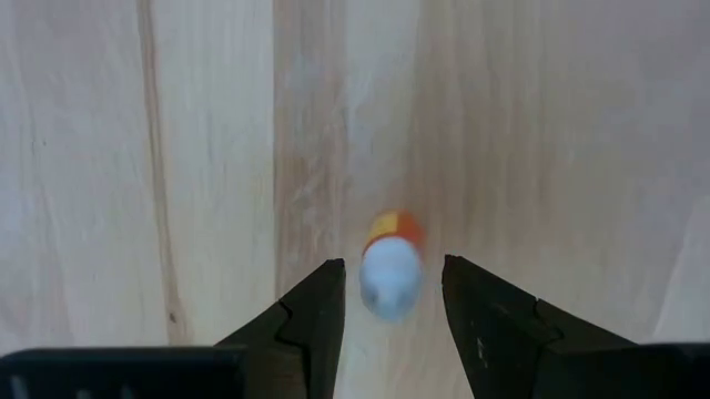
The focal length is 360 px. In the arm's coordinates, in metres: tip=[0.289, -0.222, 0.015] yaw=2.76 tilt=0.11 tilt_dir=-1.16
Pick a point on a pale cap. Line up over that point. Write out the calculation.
Pale cap: at (391, 272)
Where the gripper would land: (391, 265)
Gap right in the image: about -0.001 m
Gap up in the image: about 0.004 m
Image right, in the arm's axes = (cos(yaw), sin(yaw)) = (cos(2.76), sin(2.76)) = (-0.928, 0.372)
Image up, in the arm's axes = (-sin(yaw), cos(yaw)) = (-0.372, -0.928)
Move = gap right * image right + gap up * image up = -0.001 * (-0.928, 0.372) + 0.004 * (-0.372, -0.928) = (-0.001, -0.004) m
Target = tip + move = (0.289, -0.222) + (-0.001, -0.004) = (0.288, -0.226) m
Distance to move = sqrt((-0.001)^2 + (-0.004)^2) = 0.004 m
Already lined up (within 0.02 m)? 0.004 < 0.02, so yes
